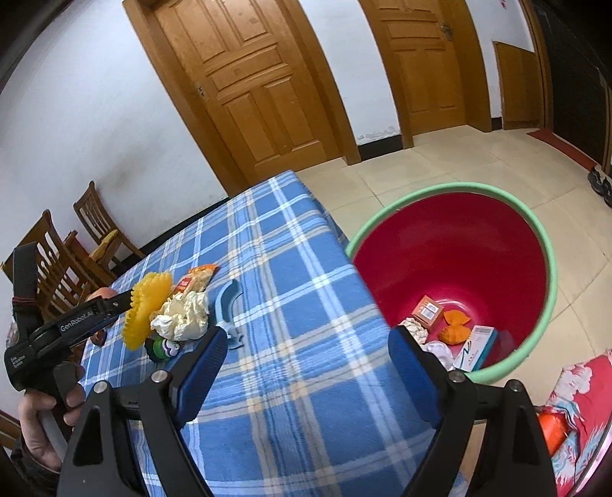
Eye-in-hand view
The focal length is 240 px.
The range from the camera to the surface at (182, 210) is 63.7 inches.
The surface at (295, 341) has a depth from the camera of 7.0 inches.
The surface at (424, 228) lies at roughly 11.9 inches from the camera.
